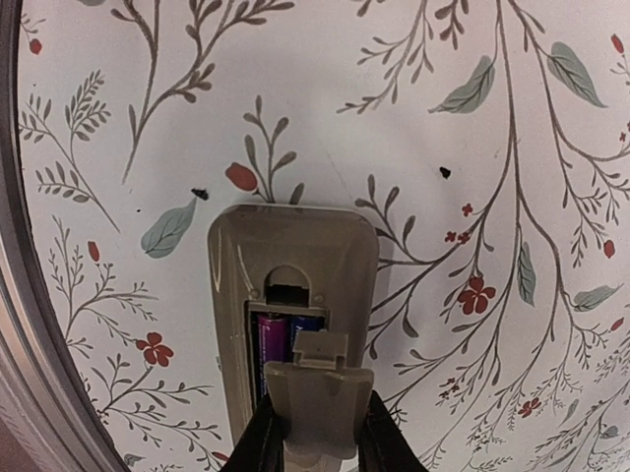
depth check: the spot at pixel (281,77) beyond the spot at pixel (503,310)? nope
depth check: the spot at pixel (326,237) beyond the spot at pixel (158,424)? nope
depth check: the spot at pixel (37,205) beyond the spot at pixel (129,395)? nope
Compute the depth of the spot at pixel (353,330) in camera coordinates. approximately 0.096 m
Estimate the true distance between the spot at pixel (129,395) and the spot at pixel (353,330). approximately 0.128 m
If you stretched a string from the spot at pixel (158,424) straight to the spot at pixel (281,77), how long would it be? approximately 0.175 m
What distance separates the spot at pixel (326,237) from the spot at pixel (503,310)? approximately 0.079 m
